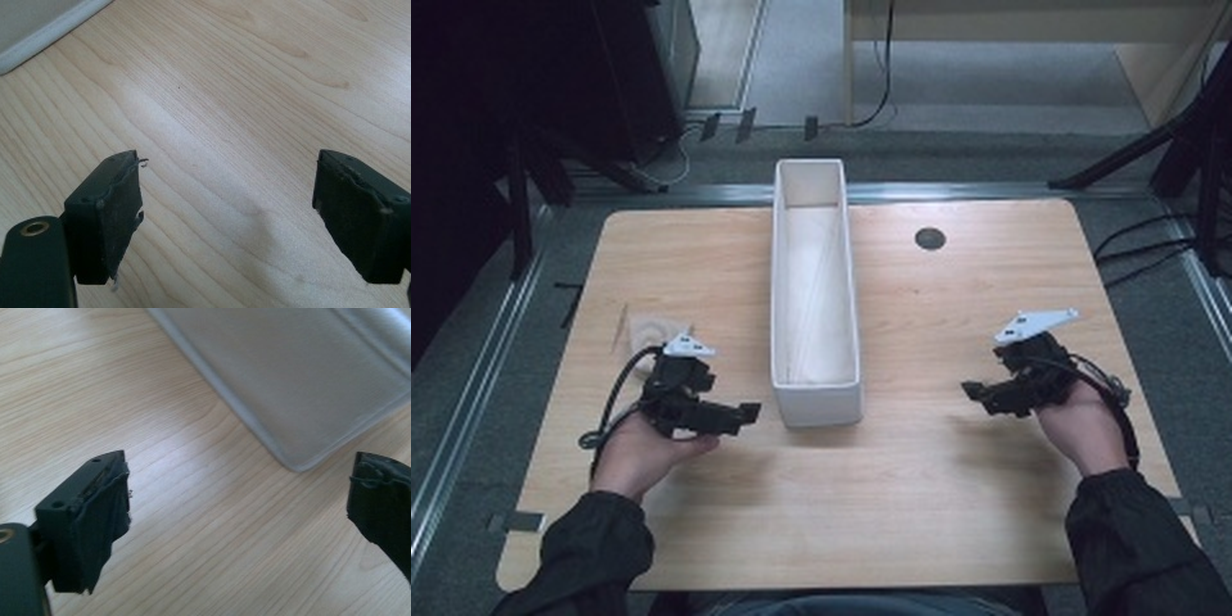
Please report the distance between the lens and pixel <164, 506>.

150 millimetres.

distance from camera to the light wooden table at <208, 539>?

147 millimetres.

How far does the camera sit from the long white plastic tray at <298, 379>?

118 millimetres.

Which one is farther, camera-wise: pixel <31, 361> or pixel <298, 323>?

Pixel <31, 361>.

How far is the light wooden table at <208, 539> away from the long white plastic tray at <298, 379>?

90 millimetres.

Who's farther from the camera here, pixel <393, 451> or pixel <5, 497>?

Pixel <393, 451>.

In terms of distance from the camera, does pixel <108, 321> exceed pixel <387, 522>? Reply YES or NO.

YES.

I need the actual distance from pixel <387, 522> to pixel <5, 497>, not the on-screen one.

163 millimetres.

